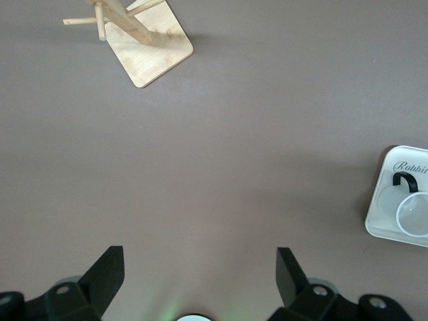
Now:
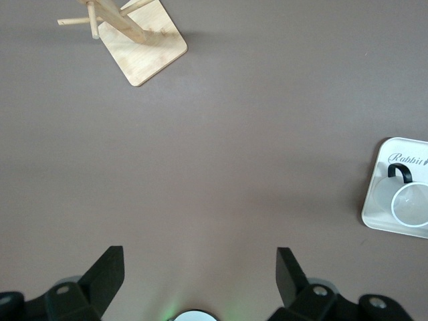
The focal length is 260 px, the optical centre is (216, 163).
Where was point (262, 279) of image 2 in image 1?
[263, 284]
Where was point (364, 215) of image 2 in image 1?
[368, 223]
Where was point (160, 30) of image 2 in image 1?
[166, 31]
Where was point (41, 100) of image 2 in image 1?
[44, 99]
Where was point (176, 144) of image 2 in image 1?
[179, 146]
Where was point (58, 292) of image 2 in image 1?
on the gripper
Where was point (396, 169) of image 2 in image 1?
[402, 178]
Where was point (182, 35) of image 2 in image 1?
[188, 36]
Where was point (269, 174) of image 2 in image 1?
[273, 180]
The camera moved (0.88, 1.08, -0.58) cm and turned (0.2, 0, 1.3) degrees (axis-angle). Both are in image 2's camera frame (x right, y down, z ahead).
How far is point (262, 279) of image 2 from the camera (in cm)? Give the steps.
Match in image 1: (263, 284)
Lens distortion: small
With the camera's turn undone = (263, 284) rotated by (-0.2, 0, -1.3) degrees = (266, 284)
Parallax in y = 284 - 279 = 5 px, too small to triangulate
Depth ~ 67.2 cm
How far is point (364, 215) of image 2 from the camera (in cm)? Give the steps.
Match in image 1: (368, 223)
Lens distortion: small
With the camera's turn undone = (368, 223) rotated by (-0.2, 0, -1.3) degrees = (369, 220)
Parallax in x = 369 - 364 = 5 px, too small to triangulate
Depth ~ 61.0 cm
